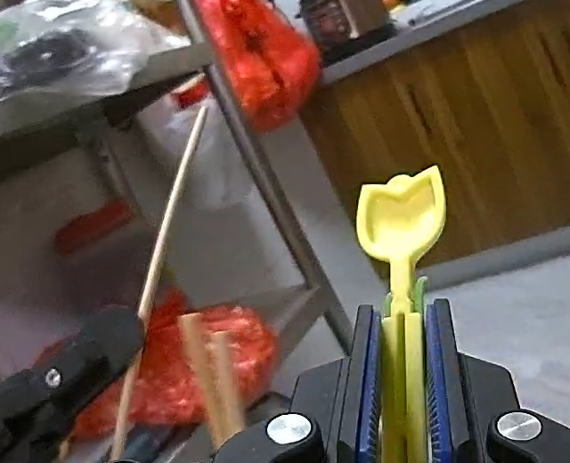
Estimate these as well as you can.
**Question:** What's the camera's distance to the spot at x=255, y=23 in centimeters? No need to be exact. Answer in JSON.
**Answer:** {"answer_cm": 141}

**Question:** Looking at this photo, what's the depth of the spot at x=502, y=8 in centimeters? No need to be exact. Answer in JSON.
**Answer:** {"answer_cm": 127}

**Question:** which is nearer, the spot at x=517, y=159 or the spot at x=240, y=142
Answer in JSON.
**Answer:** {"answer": "spot at x=240, y=142"}

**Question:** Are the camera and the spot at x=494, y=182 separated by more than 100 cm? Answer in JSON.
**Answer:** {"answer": true}

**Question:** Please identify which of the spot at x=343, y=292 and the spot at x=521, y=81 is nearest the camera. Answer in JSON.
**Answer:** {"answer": "spot at x=521, y=81"}

